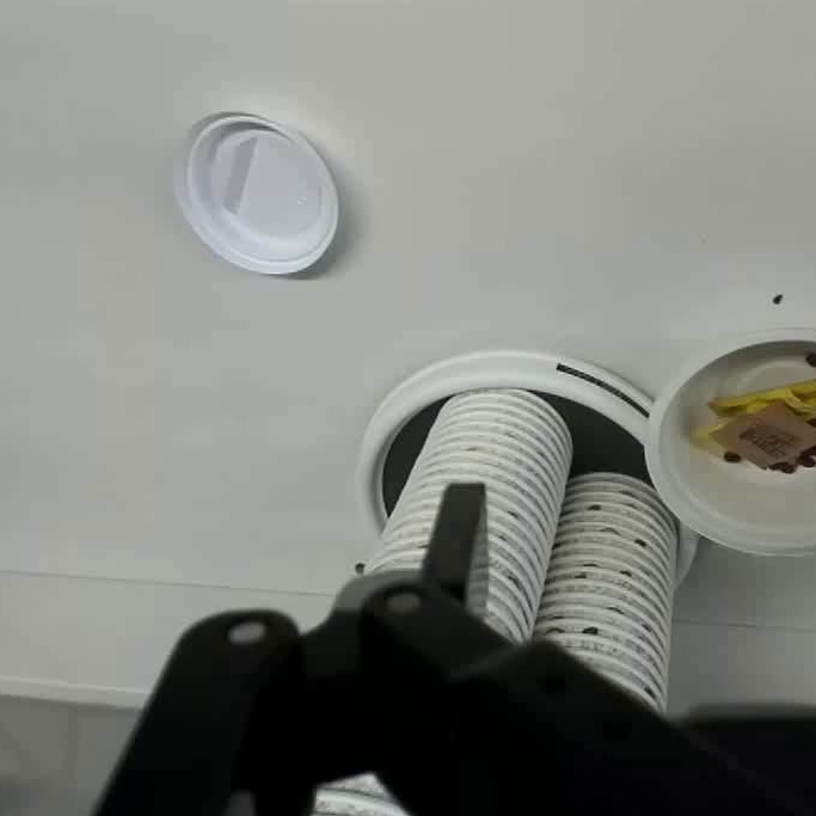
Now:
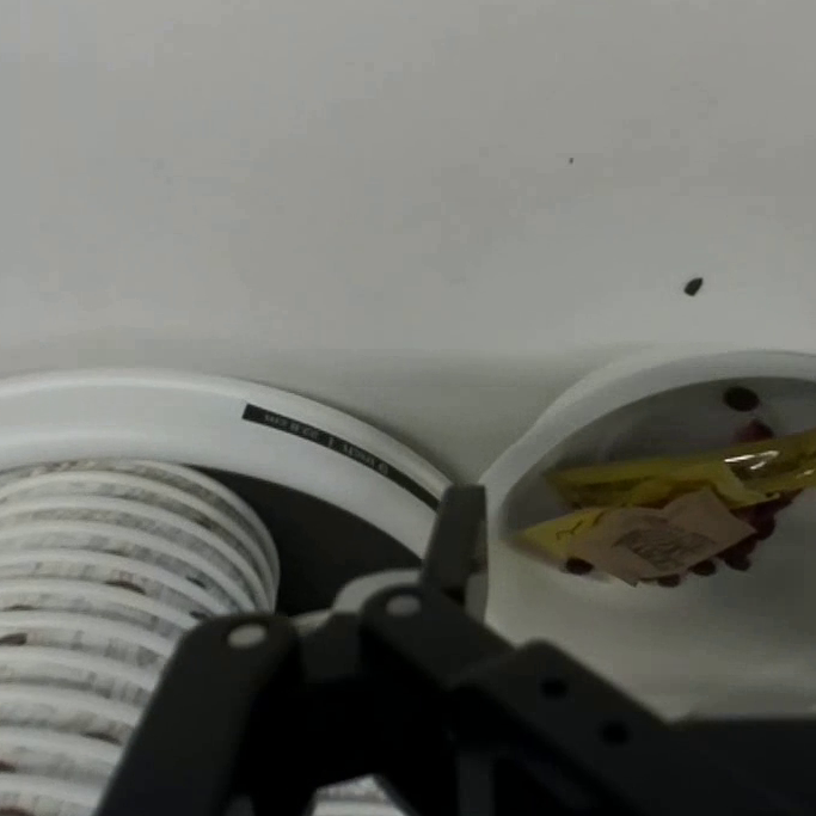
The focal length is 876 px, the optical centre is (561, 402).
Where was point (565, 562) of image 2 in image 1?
[724, 454]
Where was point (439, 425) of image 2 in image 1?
[650, 376]
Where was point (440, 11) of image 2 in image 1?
[636, 183]
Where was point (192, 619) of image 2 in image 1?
[535, 453]
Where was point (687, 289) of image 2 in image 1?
[774, 301]
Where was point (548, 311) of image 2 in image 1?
[701, 314]
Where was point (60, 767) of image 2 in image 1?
[491, 489]
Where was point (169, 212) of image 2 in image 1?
[524, 277]
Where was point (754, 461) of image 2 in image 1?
[805, 388]
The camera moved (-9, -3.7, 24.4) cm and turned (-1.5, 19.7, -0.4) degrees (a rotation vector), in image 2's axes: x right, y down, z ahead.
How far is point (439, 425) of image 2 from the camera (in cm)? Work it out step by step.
Match in image 1: (650, 376)
Lens distortion: small
Corrected for the turn = (650, 376) rotated by (1.5, -19.7, 0.4) degrees = (344, 351)
Parallax in x = 344 − 439 = -95 px
Pixels from centre = 344 − 561 = -217 px
Depth = (focal length × move right − pixels from centre × move ahead) ÷ parallax = (876 × (-9) − (-217) × 24.4) ÷ (-95) = (-7884 − (-5294.8)) ÷ (-95) = -2589.2 ÷ (-95) = 27.3 cm
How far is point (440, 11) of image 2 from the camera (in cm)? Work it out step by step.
Match in image 1: (636, 183)
Lens distortion: small
Corrected for the turn = (636, 183) rotated by (1.5, -19.7, 0.4) degrees = (331, 151)
Parallax in y = 151 − 11 = 140 px
Pixels from centre = 151 − 402 = -251 px
Depth = (focal length × move down − pixels from centre × move ahead) ÷ parallax = (876 × (-3.7) − (-251) × 24.4) ÷ 140 = (-3241.2 − (-6124.4)) ÷ 140 = 2883.2 ÷ 140 = 20.6 cm
